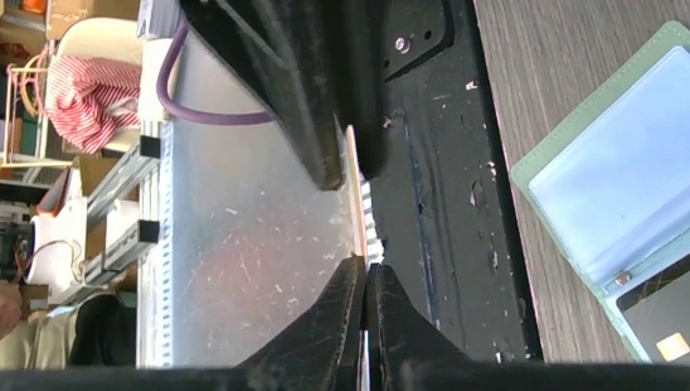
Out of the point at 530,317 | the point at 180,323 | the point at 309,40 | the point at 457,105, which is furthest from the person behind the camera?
the point at 180,323

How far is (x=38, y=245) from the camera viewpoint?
92.5 cm

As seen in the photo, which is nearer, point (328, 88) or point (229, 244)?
point (328, 88)

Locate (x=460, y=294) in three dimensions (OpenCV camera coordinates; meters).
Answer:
(0.067, 0.058, 0.313)

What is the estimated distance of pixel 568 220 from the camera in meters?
0.256

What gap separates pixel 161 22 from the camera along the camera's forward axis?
73.0 centimetres

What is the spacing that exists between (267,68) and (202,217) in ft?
1.516

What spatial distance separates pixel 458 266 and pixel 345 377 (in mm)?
254

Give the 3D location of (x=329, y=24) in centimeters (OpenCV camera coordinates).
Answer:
(-0.4, -4.5, 14.4)

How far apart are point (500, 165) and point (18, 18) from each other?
4.187 meters

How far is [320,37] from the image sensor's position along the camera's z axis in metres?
0.143

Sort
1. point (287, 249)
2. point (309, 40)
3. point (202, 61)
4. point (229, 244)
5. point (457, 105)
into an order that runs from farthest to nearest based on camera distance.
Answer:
point (202, 61)
point (229, 244)
point (287, 249)
point (457, 105)
point (309, 40)

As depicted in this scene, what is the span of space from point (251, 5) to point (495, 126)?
0.632 ft

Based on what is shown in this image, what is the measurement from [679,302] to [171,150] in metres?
0.620

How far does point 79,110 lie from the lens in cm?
151.9

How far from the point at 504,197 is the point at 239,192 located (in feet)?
1.027

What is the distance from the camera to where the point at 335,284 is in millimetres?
120

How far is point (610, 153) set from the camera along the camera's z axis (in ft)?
0.803

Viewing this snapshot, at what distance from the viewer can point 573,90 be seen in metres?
0.273

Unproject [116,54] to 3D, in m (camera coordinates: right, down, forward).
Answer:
(-0.630, -0.387, 1.547)

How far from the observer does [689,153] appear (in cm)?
21.7

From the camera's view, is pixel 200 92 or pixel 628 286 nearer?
pixel 628 286

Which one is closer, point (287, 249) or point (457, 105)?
point (457, 105)
